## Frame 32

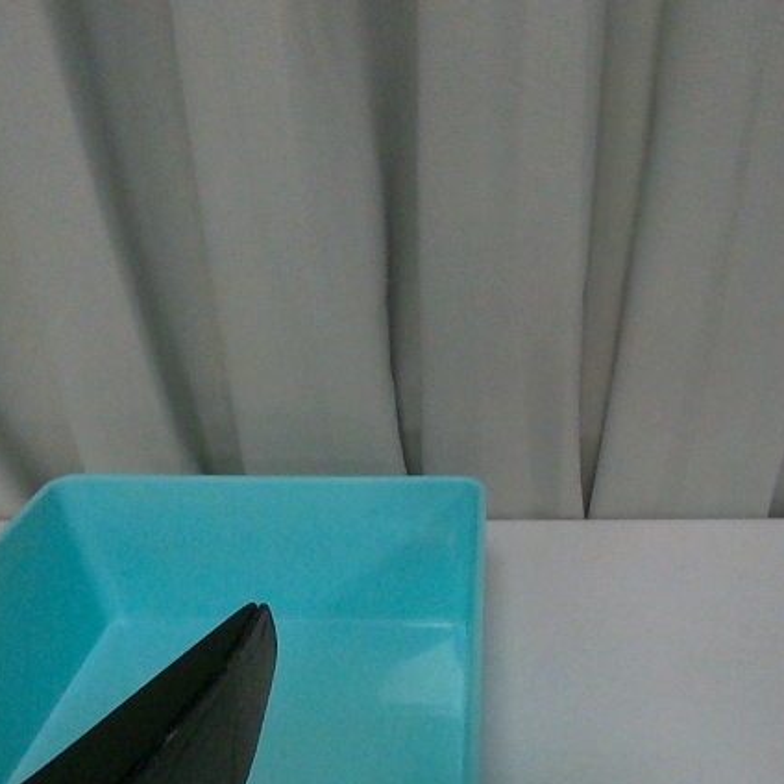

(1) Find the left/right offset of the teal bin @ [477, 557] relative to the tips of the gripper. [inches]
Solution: 0.6 in to the left
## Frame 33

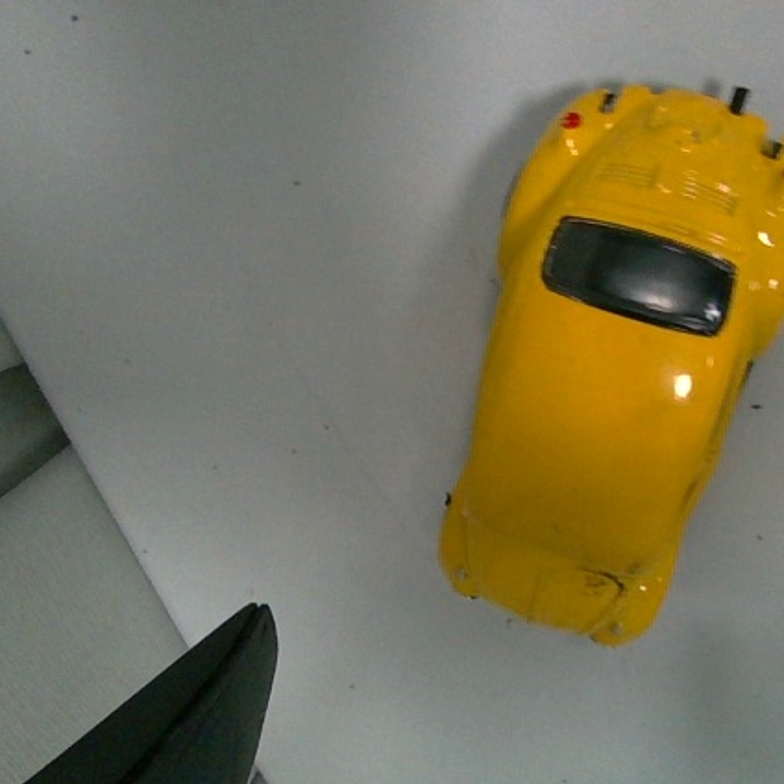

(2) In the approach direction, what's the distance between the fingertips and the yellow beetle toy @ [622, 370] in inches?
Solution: 0.7 in
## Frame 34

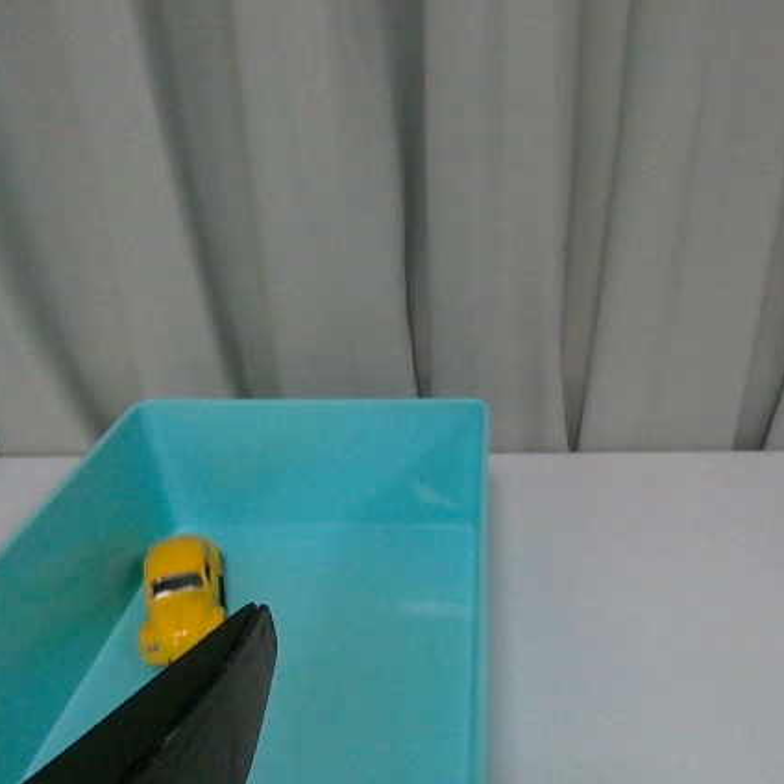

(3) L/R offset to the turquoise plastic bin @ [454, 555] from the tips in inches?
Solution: 1.4 in to the left
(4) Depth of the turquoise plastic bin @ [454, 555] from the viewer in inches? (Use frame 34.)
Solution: 20.3 in
